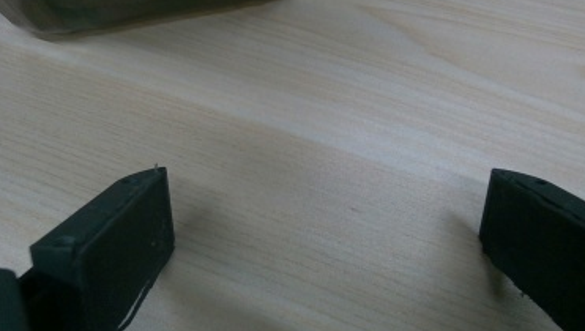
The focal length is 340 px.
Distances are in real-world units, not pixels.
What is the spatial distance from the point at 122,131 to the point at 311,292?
0.269 feet

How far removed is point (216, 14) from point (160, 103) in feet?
0.16

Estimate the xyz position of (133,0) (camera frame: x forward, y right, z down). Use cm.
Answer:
(13.3, -6.2, -6.5)

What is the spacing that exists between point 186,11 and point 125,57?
0.106 feet

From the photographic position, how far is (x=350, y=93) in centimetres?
12.4

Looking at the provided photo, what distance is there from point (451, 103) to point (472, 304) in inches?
2.65

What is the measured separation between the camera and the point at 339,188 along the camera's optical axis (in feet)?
0.35

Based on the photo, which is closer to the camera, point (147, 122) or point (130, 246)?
point (130, 246)

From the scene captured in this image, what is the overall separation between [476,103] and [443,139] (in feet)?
0.07

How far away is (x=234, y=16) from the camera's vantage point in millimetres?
142

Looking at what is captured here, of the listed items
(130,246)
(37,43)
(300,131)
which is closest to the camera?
(130,246)

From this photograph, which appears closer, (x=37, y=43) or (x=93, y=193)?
(x=93, y=193)

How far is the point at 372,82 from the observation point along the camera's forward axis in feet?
0.41

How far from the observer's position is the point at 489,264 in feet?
0.32

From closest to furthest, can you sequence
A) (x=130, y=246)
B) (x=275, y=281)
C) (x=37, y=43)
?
(x=130, y=246)
(x=275, y=281)
(x=37, y=43)

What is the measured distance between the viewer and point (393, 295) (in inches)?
3.67

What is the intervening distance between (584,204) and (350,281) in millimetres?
56

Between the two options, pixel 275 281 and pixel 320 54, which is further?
pixel 320 54

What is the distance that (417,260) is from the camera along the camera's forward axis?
3.82 inches

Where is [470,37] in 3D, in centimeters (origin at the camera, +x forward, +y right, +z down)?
(13.6, 7.2, -5.2)

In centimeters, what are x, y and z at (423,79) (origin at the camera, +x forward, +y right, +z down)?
(12.6, 4.9, -3.2)

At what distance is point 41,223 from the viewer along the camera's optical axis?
10.3 centimetres

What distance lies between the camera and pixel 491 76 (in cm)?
12.7
